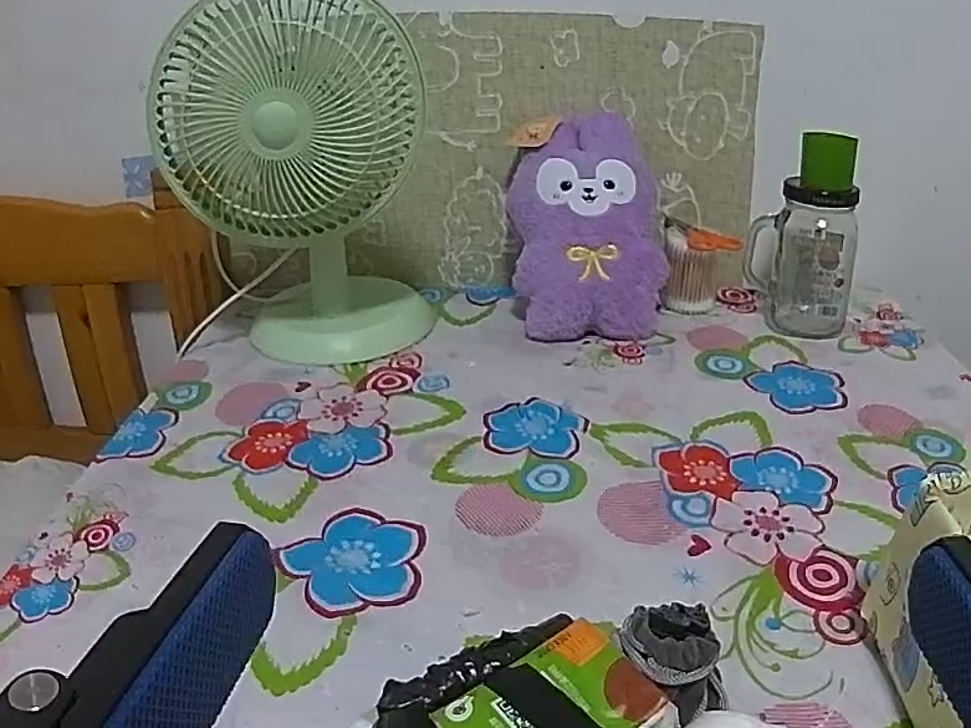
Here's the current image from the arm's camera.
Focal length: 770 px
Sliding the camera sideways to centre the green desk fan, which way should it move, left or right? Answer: left
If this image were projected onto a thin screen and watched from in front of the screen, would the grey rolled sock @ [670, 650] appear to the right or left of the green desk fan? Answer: right
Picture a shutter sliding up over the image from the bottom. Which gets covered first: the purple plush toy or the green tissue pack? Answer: the green tissue pack
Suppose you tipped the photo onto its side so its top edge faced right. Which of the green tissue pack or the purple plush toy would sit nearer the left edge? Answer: the green tissue pack
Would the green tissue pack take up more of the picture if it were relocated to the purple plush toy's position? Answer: no
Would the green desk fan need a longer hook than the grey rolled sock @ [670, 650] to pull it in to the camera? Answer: yes
